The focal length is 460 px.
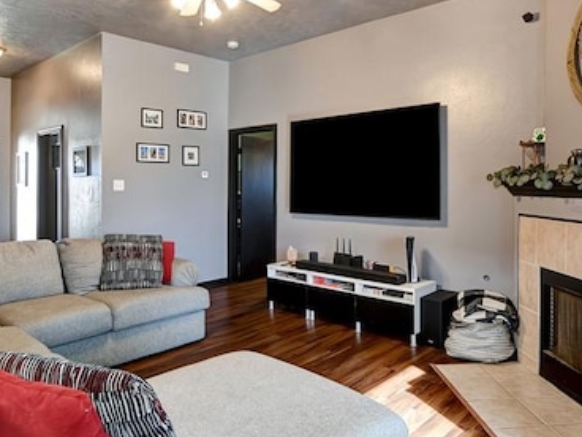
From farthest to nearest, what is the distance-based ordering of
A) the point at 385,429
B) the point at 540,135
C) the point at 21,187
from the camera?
the point at 21,187, the point at 540,135, the point at 385,429

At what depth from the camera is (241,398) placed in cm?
169

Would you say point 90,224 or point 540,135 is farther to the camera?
point 90,224

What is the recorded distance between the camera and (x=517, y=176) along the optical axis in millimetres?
2891

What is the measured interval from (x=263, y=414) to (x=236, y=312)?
300 centimetres

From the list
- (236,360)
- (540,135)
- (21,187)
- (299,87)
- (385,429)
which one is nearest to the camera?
(385,429)

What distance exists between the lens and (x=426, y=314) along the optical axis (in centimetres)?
352

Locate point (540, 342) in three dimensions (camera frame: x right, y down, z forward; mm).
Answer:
(1583, 778, 2896)

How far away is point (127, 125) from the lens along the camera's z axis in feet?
15.9

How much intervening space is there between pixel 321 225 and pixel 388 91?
1.53 meters

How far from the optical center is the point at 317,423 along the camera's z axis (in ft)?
4.92

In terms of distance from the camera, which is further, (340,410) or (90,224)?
(90,224)

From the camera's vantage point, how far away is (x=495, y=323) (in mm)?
3180

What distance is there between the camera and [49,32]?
15.3 feet

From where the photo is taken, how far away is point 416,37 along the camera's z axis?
387 centimetres

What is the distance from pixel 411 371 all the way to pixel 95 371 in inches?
93.1

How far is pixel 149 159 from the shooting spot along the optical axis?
16.6 ft

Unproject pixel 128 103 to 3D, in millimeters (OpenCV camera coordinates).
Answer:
(-1711, -1231, 4846)

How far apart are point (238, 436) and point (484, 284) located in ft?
9.09

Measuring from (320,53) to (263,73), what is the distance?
0.86m

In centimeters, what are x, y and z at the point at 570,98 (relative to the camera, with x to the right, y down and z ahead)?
(177, -76, 276)

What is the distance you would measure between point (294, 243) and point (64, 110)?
317 cm

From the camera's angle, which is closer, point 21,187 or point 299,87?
point 299,87
